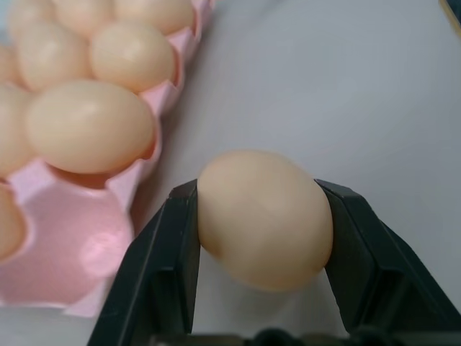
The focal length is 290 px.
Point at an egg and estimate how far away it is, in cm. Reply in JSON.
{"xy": [266, 223], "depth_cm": 7.4}
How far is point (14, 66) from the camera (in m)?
0.135
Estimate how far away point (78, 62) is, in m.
0.143
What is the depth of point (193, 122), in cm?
15.1
